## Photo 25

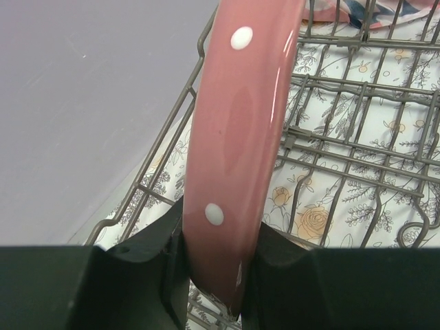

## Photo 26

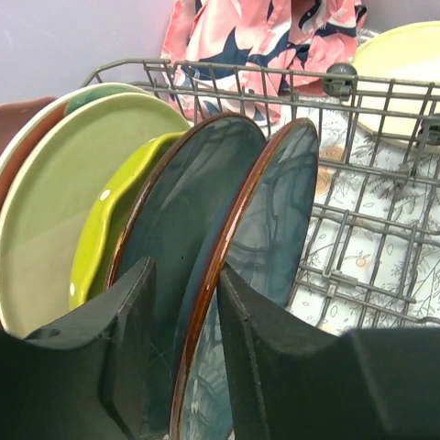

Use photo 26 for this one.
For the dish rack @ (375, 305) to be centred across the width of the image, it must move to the left.
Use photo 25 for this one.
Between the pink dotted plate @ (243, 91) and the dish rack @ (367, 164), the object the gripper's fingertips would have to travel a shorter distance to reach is the pink dotted plate.
